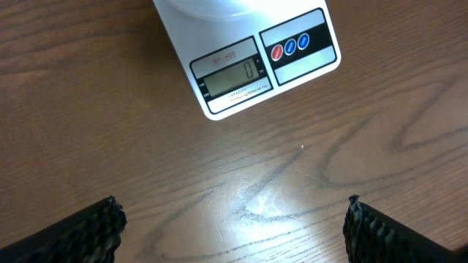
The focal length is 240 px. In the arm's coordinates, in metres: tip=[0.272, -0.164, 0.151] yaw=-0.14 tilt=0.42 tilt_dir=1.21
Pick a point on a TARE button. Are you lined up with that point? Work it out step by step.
TARE button: at (289, 47)
Where the gripper would land: (220, 156)
Gap right in the image ≈ 0.066 m
Gap up in the image ≈ 0.111 m
Image right, in the arm's axes = (cos(yaw), sin(yaw)) = (cos(-0.14), sin(-0.14)) = (0.990, -0.140)
Image up, in the arm's axes = (-sin(yaw), cos(yaw)) = (0.140, 0.990)
Move = gap right · image right + gap up · image up = 0.066 · (0.990, -0.140) + 0.111 · (0.140, 0.990) = (0.081, 0.101) m
Target = tip + move = (0.272, -0.164) + (0.081, 0.101) = (0.353, -0.063) m
Length of the move = √(0.081² + 0.101²) = 0.129 m
Lined up (within 0.02 m)? 0.129 ≥ 0.02, so no
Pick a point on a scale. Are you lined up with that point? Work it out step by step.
Scale: at (256, 46)
Where the gripper would land: (220, 156)
Gap right in the image ≈ 0.032 m
Gap up in the image ≈ 0.111 m
Image right, in the arm's axes = (cos(yaw), sin(yaw)) = (cos(-0.14), sin(-0.14)) = (0.990, -0.140)
Image up, in the arm's axes = (-sin(yaw), cos(yaw)) = (0.140, 0.990)
Move = gap right · image right + gap up · image up = 0.032 · (0.990, -0.140) + 0.111 · (0.140, 0.990) = (0.047, 0.105) m
Target = tip + move = (0.272, -0.164) + (0.047, 0.105) = (0.319, -0.059) m
Length of the move = √(0.047² + 0.105²) = 0.115 m
Lined up (within 0.02 m)? 0.115 ≥ 0.02, so no
